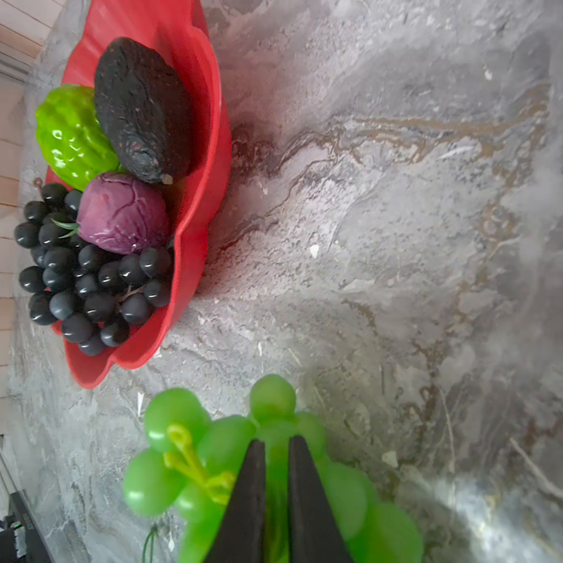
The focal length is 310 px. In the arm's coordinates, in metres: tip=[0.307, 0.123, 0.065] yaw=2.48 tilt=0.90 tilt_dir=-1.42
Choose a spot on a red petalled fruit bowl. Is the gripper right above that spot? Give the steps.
Red petalled fruit bowl: pixel (167, 24)
Where the gripper would land: (353, 413)
Error right in the picture: about -0.100 m
Error up in the picture: about 0.206 m
Picture right, in the arm's axes = (cos(yaw), sin(yaw)) = (cos(2.48), sin(2.48)) = (-0.789, 0.614)
Picture up, in the arm's axes = (-sin(yaw), cos(yaw)) = (-0.614, -0.789)
Move = error right * picture right + error up * picture up = -0.100 * (-0.789, 0.614) + 0.206 * (-0.614, -0.789) = (-0.048, -0.224) m
Goal = tip + move = (0.307, 0.123) + (-0.048, -0.224) = (0.259, -0.101) m
Distance to move = sqrt((-0.048)^2 + (-0.224)^2) = 0.229 m
Lined up (within 0.02 m)? 0.229 >= 0.02, so no
